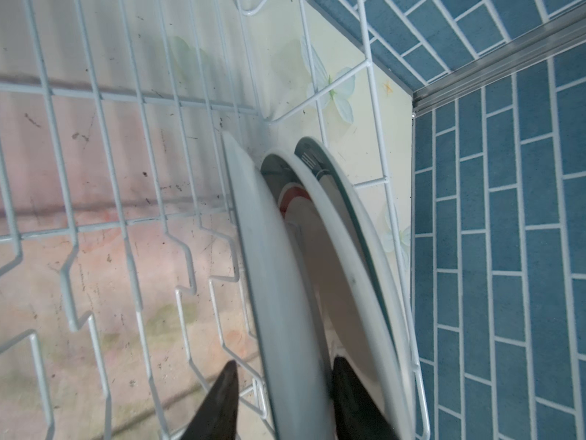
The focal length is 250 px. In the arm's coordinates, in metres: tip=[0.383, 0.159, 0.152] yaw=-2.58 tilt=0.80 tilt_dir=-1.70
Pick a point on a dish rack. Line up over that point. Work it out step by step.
Dish rack: pixel (30, 86)
Where the gripper would land: (279, 372)
Offset right in the image ~ -0.107 m
Offset up in the image ~ 0.148 m
Image right, in the arm's axes = (cos(yaw), sin(yaw)) = (cos(-2.58), sin(-2.58)) = (-0.846, -0.533)
Image up, in the arm's axes = (-sin(yaw), cos(yaw)) = (0.533, -0.846)
Move = offset right * image right + offset up * image up = -0.107 * (-0.846, -0.533) + 0.148 * (0.533, -0.846) = (0.169, -0.068) m
New position = tip + move = (0.383, 0.159) + (0.169, -0.068) = (0.552, 0.091) m
Length of the move = sqrt(0.169**2 + (-0.068)**2) = 0.182 m
Lined up before the move (within 0.02 m)? 0.182 >= 0.02, so no
